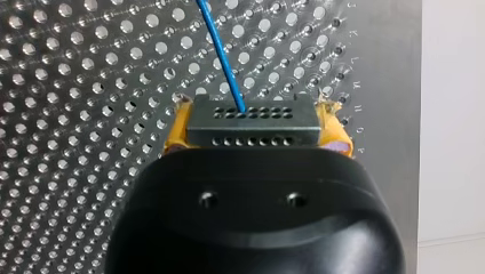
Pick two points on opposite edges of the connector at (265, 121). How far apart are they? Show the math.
Physical size ≈ 4.8 cm
Edge pixels: (188, 121), (318, 121)
Size in pixels = 318 − 188 = 130 px
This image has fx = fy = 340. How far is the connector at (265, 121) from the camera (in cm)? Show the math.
Depth = focal length × physical size ÷ size in pixels = 340 × 4.8 ÷ 130 = 12.6 cm
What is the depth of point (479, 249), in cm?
118.8
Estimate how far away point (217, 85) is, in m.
0.28
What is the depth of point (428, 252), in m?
1.23
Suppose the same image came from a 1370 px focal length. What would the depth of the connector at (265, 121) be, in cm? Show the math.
Depth = focal length × physical size ÷ size in pixels = 1370 × 4.8 ÷ 130 = 50.6 cm
